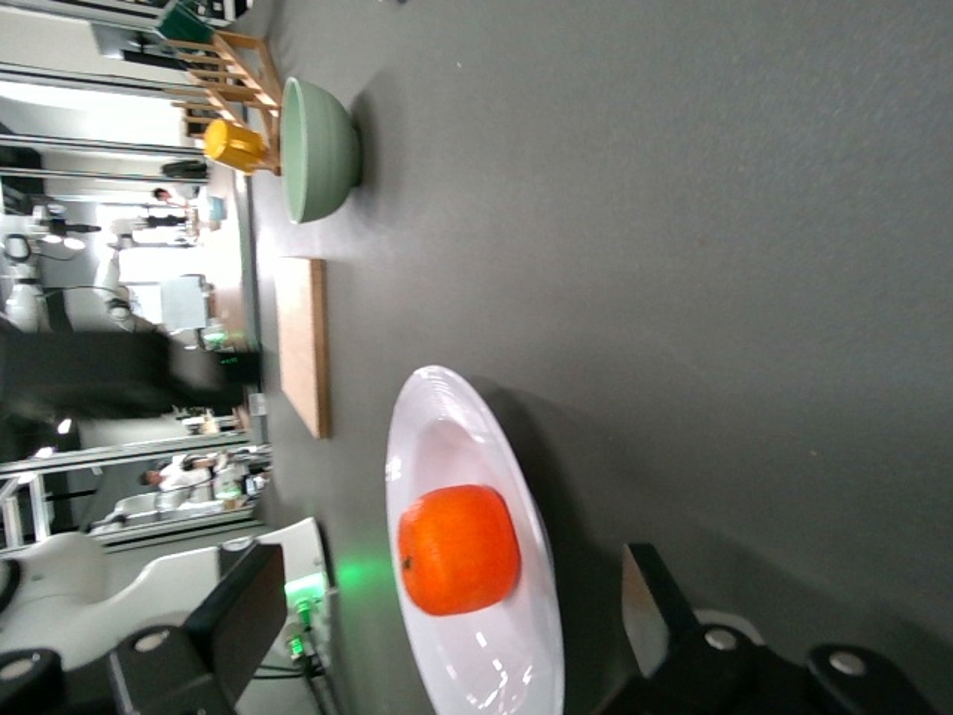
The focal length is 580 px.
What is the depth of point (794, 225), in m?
0.162
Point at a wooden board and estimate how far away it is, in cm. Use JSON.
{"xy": [300, 276], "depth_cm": 80.2}
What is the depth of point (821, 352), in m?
0.158
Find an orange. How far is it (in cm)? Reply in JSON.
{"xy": [457, 547], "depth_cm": 29.1}
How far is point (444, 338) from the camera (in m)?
0.395
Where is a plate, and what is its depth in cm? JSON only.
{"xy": [492, 659], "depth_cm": 32.1}
